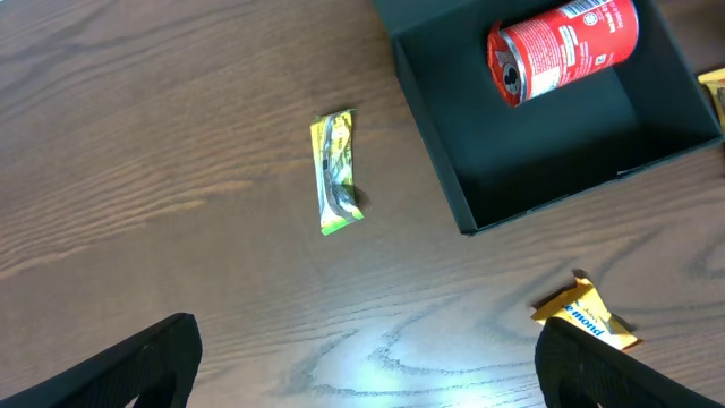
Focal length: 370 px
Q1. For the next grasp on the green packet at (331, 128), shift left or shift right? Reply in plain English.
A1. Left for the green packet at (331, 128).

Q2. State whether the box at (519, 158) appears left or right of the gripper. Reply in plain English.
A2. Pretty sure it's right.

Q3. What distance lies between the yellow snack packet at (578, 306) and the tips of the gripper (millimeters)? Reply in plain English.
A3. 303 mm from the fingertips.

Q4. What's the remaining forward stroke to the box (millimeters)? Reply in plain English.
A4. Looks like 275 mm.

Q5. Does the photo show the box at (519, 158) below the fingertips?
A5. No.

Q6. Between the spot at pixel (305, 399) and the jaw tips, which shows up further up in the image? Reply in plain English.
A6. The jaw tips are further up in the image.

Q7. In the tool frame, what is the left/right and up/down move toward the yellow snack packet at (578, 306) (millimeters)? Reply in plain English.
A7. Move the gripper 189 mm to the right and 152 mm down.

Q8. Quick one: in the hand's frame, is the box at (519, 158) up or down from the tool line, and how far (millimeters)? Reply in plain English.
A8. The gripper's vertical error to the box at (519, 158), expressed in its own frame, is 46 mm down.

